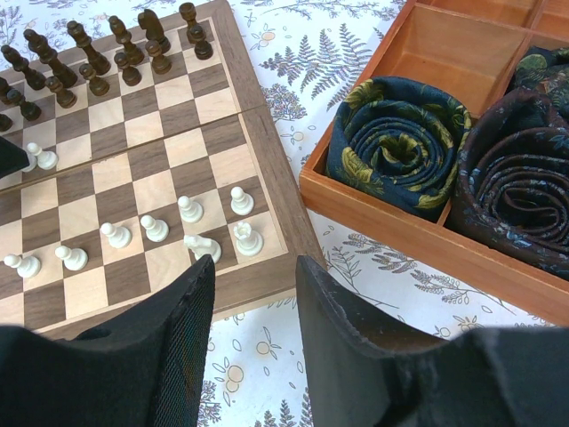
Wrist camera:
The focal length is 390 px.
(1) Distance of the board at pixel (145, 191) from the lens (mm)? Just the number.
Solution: 282
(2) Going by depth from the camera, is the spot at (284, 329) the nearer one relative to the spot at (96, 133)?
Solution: Yep.
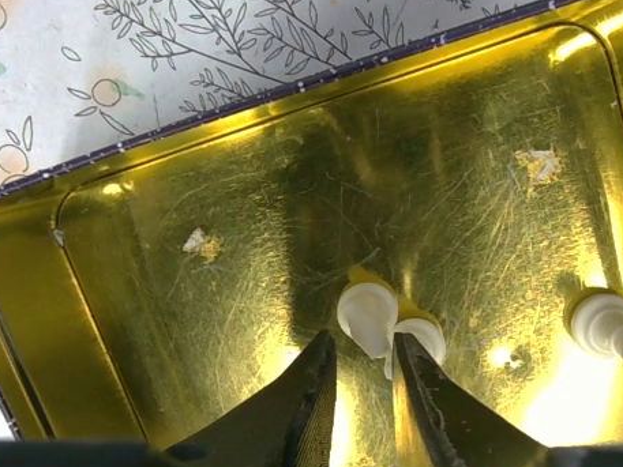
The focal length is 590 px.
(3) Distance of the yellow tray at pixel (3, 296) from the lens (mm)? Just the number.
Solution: 153
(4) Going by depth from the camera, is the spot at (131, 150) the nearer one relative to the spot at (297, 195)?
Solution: Yep.
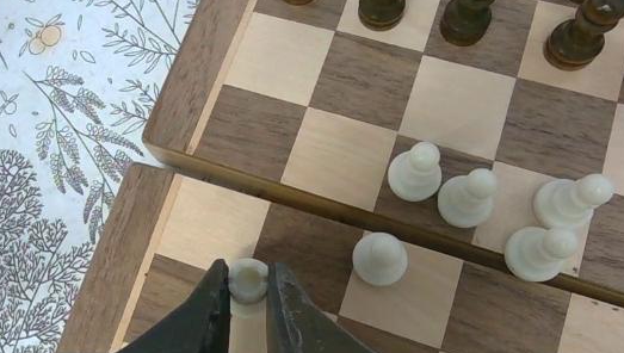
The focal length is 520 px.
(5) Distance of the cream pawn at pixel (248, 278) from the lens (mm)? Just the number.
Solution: 143
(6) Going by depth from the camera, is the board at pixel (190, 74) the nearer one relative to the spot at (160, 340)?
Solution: Nope.
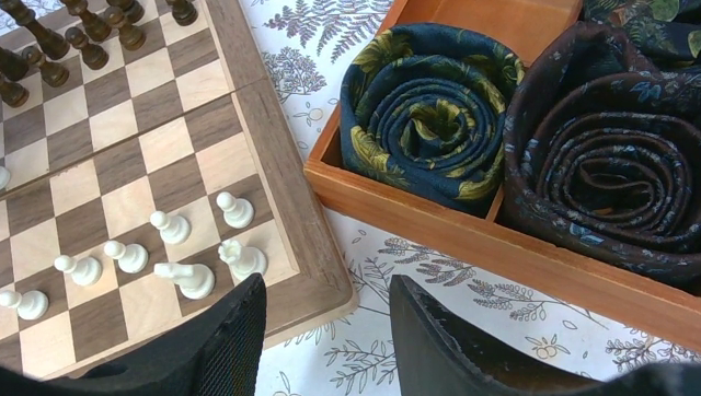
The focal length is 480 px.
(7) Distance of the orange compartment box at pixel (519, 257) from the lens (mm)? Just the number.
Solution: 204
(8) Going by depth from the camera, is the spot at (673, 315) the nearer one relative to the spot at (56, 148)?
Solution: Yep.
